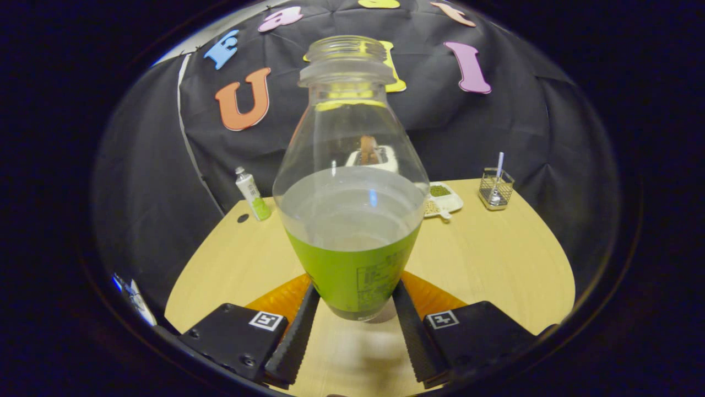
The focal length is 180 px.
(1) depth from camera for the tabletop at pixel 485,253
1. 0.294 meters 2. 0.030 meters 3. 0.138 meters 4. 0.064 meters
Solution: 1
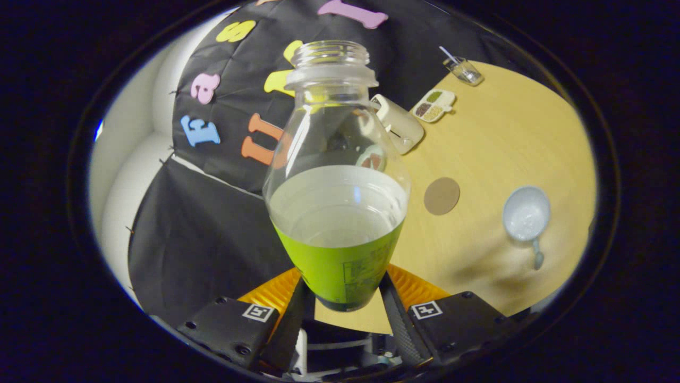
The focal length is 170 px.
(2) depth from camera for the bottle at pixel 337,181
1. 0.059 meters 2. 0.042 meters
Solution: 1
